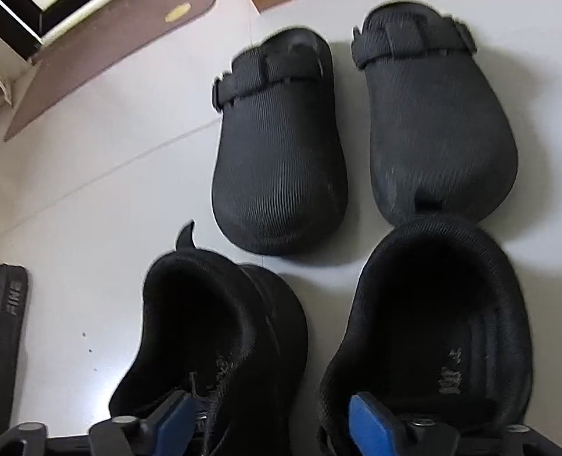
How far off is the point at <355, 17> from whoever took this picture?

0.505 meters

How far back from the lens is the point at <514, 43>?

0.384 meters

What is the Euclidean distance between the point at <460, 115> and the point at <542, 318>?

0.152 meters

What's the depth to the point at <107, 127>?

0.614 meters

